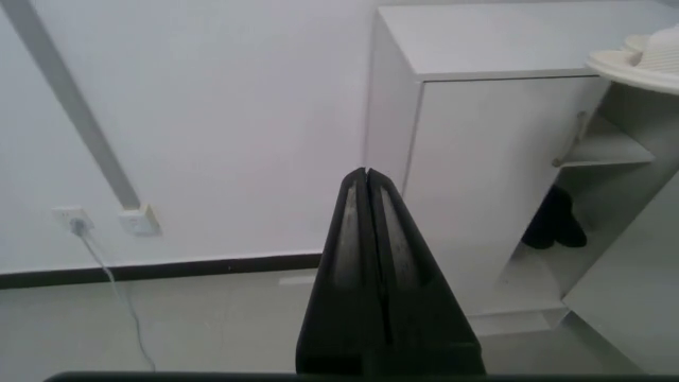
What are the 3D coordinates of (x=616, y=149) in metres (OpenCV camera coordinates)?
(0.583, -0.096, 0.719)

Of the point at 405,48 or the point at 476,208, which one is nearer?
the point at 405,48

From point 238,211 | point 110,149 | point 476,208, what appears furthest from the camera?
point 238,211

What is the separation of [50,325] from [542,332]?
1.553 meters

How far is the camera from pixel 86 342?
1.053 metres

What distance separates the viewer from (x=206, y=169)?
89.2cm

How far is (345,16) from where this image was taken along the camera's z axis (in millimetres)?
672

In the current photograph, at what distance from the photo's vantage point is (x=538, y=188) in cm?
60.0

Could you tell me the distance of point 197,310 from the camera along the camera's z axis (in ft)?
3.665

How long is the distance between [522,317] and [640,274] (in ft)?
1.284

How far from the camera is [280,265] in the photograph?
1.192 meters

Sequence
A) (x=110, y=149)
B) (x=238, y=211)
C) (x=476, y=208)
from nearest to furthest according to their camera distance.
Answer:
(x=476, y=208), (x=110, y=149), (x=238, y=211)

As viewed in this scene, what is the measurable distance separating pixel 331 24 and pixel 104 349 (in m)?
1.116

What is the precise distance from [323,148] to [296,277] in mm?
526

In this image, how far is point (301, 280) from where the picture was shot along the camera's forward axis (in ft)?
3.905

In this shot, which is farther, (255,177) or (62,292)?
(62,292)

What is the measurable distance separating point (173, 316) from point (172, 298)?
0.212 feet

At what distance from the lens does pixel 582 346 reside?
1.061m

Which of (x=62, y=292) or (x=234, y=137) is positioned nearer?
(x=234, y=137)

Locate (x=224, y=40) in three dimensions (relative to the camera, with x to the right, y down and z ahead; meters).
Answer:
(-0.224, -0.304, 0.683)

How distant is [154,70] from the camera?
709 mm

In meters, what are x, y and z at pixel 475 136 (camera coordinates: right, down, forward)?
(0.198, -0.085, 0.498)

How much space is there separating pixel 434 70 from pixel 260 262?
36.06 inches
